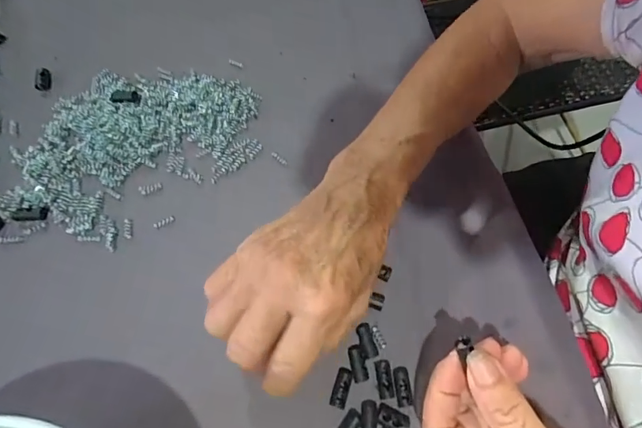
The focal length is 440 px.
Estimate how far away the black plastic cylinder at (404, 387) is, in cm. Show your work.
Edge pixels: (399, 366), (405, 407)
True size ≈ 2.5 cm
Size in pixels = √((405 − 399)² + (407 − 366)²) = 41 px
Depth = focal length × true size ÷ size in pixels = 440 × 2.5 ÷ 41 = 26.8 cm
